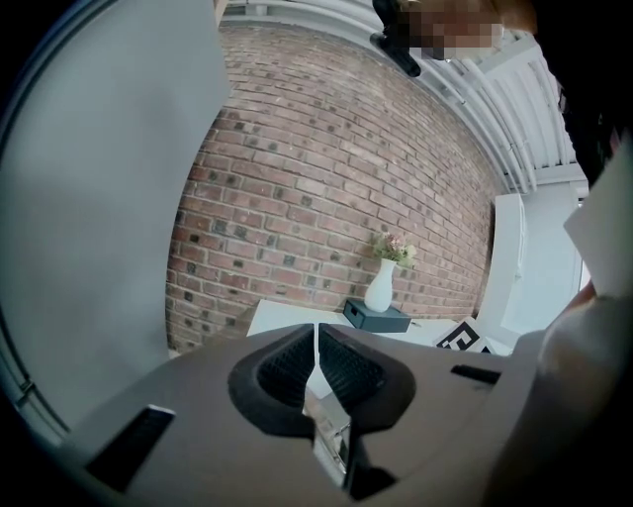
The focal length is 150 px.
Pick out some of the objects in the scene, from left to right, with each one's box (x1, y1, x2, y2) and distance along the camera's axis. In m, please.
1. dark gray box: [343, 299, 411, 333]; 0.520 m
2. white vase: [364, 258, 397, 313]; 0.548 m
3. flower bouquet: [364, 234, 416, 313]; 0.521 m

